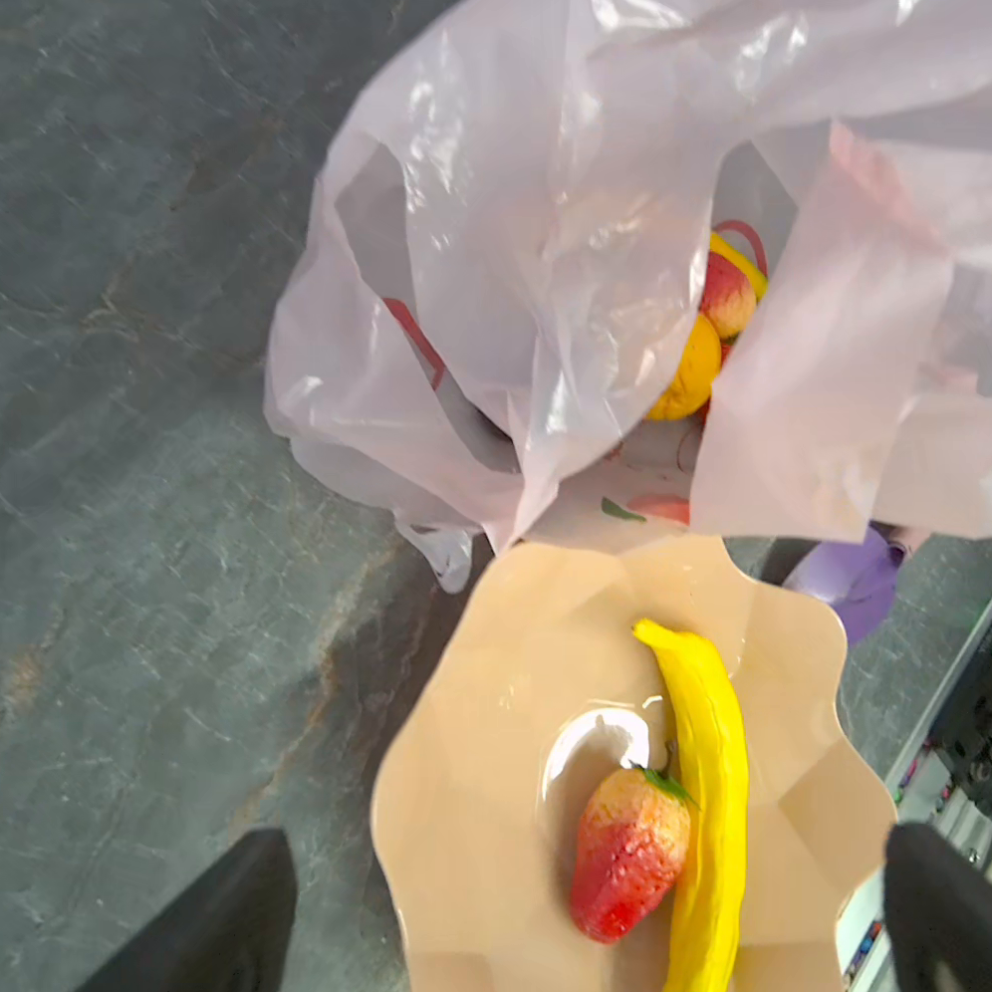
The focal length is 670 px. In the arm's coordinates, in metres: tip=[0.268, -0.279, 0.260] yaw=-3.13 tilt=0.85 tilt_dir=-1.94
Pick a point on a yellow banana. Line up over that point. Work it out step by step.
Yellow banana: at (705, 830)
Going straight down, the gripper lands at: (386, 771)
Error right in the image ≈ 0.145 m
Error up in the image ≈ -0.028 m
Image right, in the arm's axes = (cos(yaw), sin(yaw)) = (cos(-3.13), sin(-3.13)) = (-1.000, -0.012)
Image up, in the arm's axes = (-sin(yaw), cos(yaw)) = (0.012, -1.000)
Move = error right × image right + error up × image up = 0.145 × (-1.000, -0.012) + (-0.028) × (0.012, -1.000) = (-0.145, 0.026) m
Goal = tip + move = (0.268, -0.279) + (-0.145, 0.026) = (0.123, -0.253) m
Length of the move = √((-0.145)² + 0.026²) = 0.147 m
Lined up before moving (within 0.02 m)? 0.147 ≥ 0.02, so no
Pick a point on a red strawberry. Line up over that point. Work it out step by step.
Red strawberry: at (627, 857)
Going straight down, the gripper lands at: (386, 771)
Error right in the image ≈ 0.109 m
Error up in the image ≈ -0.036 m
Image right, in the arm's axes = (cos(yaw), sin(yaw)) = (cos(-3.13), sin(-3.13)) = (-1.000, -0.012)
Image up, in the arm's axes = (-sin(yaw), cos(yaw)) = (0.012, -1.000)
Move = error right × image right + error up × image up = 0.109 × (-1.000, -0.012) + (-0.036) × (0.012, -1.000) = (-0.109, 0.035) m
Goal = tip + move = (0.268, -0.279) + (-0.109, 0.035) = (0.159, -0.244) m
Length of the move = √((-0.109)² + 0.035²) = 0.114 m
Lined up before moving (within 0.02 m)? 0.114 ≥ 0.02, so no
